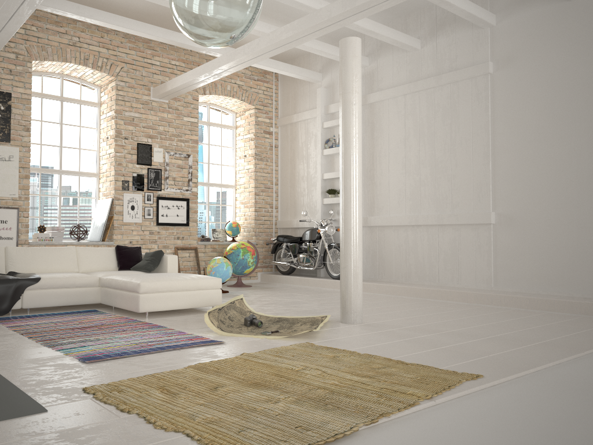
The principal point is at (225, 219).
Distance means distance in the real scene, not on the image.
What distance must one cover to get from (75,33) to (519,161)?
7.21 metres

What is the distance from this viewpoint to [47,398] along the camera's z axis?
2885 mm

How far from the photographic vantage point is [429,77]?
852cm

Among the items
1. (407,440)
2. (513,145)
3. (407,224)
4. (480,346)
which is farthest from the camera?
(407,224)

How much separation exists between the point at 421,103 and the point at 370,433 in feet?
24.0

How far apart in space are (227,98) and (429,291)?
5532 millimetres

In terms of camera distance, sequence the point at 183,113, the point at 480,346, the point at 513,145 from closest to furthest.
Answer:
the point at 480,346 → the point at 513,145 → the point at 183,113

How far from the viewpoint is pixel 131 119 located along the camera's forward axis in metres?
9.24

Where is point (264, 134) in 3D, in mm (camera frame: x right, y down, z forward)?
(841, -1834, 11131)

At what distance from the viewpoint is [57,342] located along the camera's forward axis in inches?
175

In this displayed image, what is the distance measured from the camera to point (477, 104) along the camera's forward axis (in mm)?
7854

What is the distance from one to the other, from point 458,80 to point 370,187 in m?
2.32

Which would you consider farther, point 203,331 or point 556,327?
point 556,327

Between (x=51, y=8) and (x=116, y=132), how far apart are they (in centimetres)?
239

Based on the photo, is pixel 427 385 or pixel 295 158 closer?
pixel 427 385

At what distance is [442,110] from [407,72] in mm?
1012

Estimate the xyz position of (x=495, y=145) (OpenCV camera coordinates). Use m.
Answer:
(4.00, -1.11, 7.64)

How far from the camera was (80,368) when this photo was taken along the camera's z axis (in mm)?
3545

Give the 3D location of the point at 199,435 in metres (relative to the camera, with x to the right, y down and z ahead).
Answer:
(-0.12, 0.98, 2.34)

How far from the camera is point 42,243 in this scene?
26.9 ft

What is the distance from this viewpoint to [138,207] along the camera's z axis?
9274 millimetres

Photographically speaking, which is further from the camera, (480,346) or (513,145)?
(513,145)

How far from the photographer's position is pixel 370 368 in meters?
3.57
